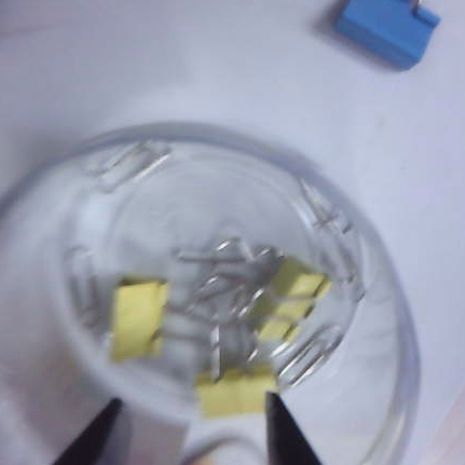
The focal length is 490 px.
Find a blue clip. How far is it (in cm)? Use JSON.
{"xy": [381, 21], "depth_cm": 13.2}
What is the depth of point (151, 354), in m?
0.159
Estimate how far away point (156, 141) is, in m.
0.150
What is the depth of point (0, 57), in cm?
14.8
